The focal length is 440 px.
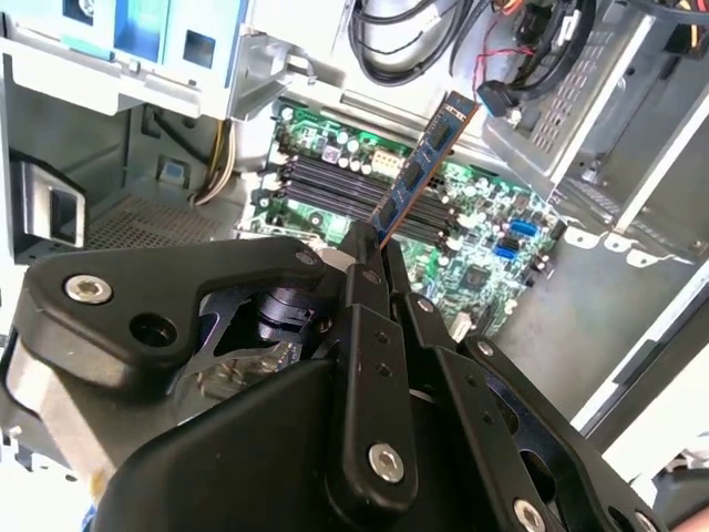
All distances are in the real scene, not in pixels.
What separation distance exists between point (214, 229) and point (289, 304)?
231 mm

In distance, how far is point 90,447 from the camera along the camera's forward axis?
61mm

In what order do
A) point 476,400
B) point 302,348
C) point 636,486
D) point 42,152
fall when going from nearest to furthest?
point 476,400, point 302,348, point 42,152, point 636,486

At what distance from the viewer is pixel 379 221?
6.34 inches

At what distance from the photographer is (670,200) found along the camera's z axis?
266 mm

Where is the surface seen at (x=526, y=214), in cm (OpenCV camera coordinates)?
(14.0, -4.1, 35.1)

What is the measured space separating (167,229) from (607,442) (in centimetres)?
30.5

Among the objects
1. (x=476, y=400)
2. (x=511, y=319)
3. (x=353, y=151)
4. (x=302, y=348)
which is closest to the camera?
(x=476, y=400)

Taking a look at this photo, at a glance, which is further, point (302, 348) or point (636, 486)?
point (636, 486)

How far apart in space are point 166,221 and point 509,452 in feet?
0.943

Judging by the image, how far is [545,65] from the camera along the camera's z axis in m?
0.254

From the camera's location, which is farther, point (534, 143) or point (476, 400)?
point (534, 143)

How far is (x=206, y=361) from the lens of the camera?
3.68 inches

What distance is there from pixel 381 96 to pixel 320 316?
0.847 ft

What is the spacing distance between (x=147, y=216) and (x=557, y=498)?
0.294 meters

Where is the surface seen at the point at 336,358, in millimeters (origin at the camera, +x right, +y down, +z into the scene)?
(-3, 19, 90)

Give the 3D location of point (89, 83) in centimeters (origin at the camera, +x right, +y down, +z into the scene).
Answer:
(-10.7, -7.4, 17.6)

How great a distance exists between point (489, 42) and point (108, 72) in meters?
0.244

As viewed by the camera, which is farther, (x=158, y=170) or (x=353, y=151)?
(x=158, y=170)

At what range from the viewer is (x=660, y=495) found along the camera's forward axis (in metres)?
0.780

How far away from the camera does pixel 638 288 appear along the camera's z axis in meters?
0.268

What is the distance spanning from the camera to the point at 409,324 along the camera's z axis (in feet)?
0.377

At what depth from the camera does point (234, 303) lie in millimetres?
94
